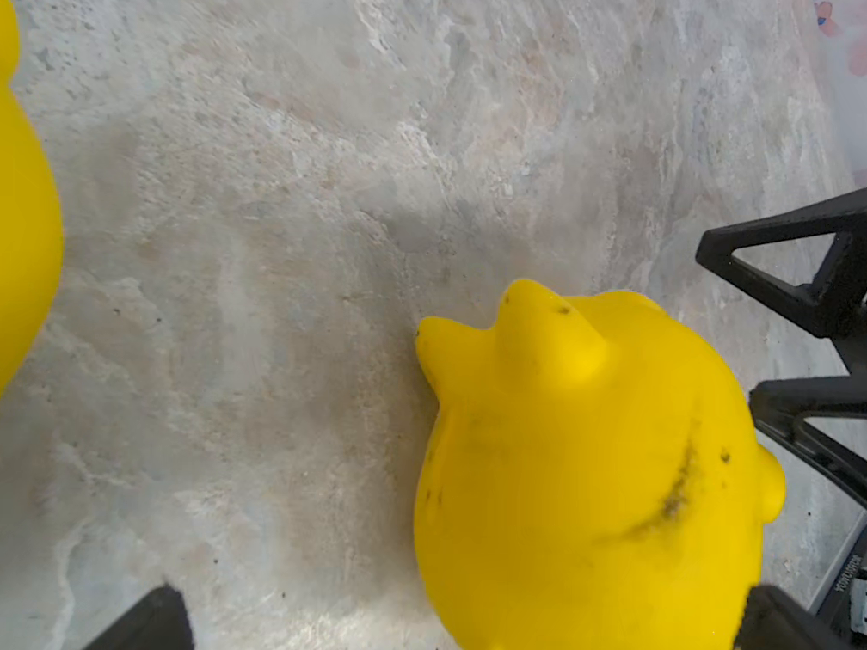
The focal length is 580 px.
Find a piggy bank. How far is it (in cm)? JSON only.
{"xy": [598, 484], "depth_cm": 13.7}
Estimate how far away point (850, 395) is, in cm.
17.2
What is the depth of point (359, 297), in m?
0.200
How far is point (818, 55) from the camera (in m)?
0.562
